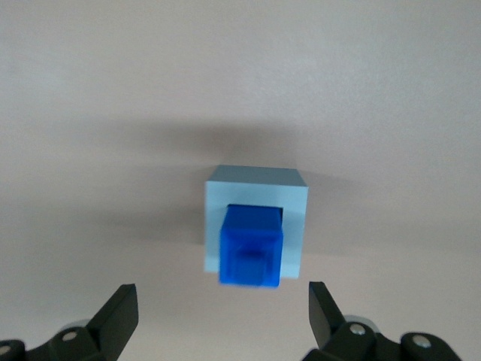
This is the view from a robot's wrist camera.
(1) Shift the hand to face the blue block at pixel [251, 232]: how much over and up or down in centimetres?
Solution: 1.5 centimeters to the right / 0.9 centimeters up
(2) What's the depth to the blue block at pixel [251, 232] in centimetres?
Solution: 21.0 centimeters
